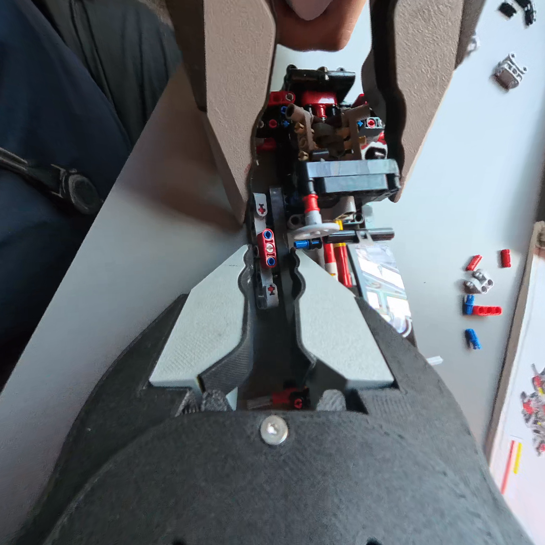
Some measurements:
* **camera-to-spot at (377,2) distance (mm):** 88
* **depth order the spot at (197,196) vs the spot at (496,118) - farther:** spot at (496,118)
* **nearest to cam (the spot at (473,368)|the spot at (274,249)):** spot at (274,249)
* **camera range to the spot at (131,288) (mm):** 138
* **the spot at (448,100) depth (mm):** 193
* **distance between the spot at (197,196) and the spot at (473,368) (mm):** 246
